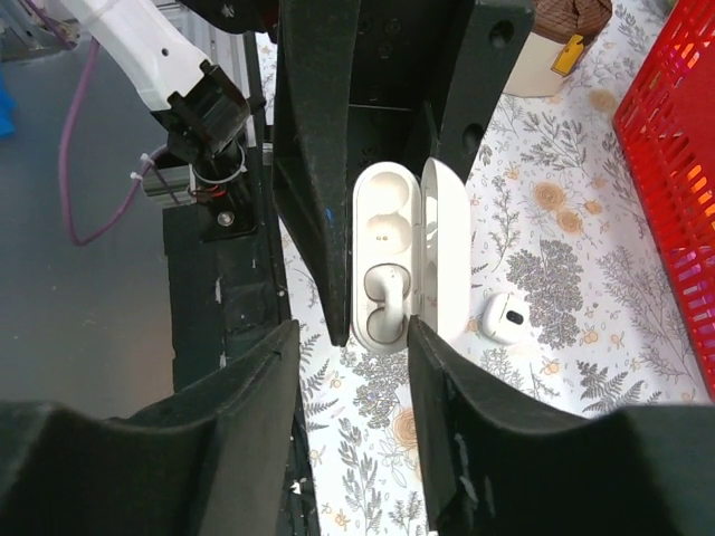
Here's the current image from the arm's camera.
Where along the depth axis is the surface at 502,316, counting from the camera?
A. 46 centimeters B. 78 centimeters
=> A
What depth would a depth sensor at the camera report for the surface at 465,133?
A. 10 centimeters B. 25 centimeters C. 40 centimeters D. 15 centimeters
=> D
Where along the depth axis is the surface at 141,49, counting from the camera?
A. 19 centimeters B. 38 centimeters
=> B
